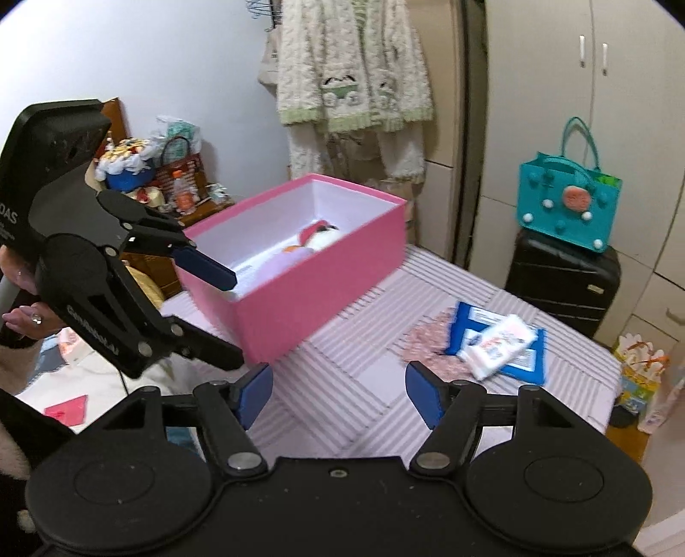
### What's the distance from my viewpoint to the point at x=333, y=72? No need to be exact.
Looks like 81 cm.

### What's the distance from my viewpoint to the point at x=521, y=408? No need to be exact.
Looks like 7 cm.

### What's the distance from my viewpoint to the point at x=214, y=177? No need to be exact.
Looks like 138 cm.

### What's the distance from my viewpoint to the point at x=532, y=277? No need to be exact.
Looks like 81 cm.

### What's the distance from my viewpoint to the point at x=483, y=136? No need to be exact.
Looks like 97 cm.

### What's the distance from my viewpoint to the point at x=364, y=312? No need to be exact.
Looks like 42 cm.

